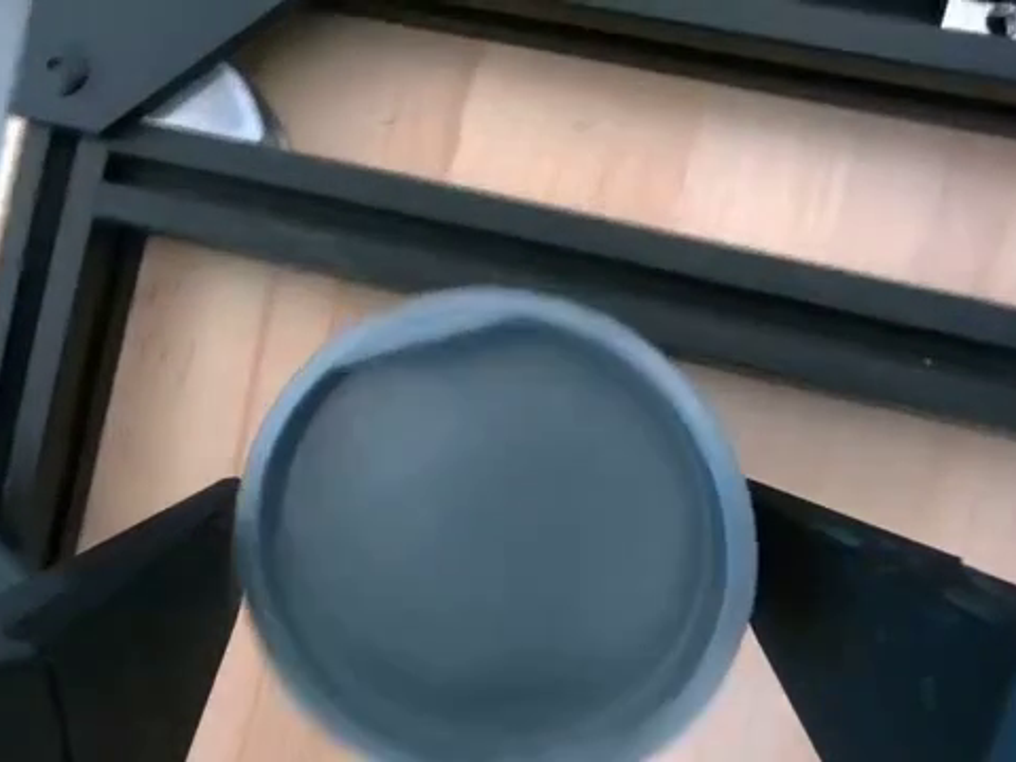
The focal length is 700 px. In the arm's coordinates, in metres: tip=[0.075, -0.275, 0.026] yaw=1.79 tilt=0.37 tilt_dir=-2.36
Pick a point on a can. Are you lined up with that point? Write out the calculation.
Can: at (496, 515)
Spot straight below the gripper: (499, 503)
Gap right in the picture: about 0.001 m
Gap up in the picture: about 0.000 m
Picture right, in the arm's axes = (cos(yaw), sin(yaw)) = (cos(1.79), sin(1.79)) = (-0.217, 0.976)
Picture up, in the arm's axes = (-sin(yaw), cos(yaw)) = (-0.976, -0.217)
Move = gap right * picture right + gap up * picture up = 0.001 * (-0.217, 0.976) + 0.000 * (-0.976, -0.217) = (0.000, 0.001) m
Target = tip + move = (0.075, -0.275) + (0.000, 0.001) = (0.075, -0.274) m
Length of the move = sqrt(0.000^2 + 0.001^2) = 0.001 m
Lined up (within 0.02 m)? 0.001 < 0.02, so yes
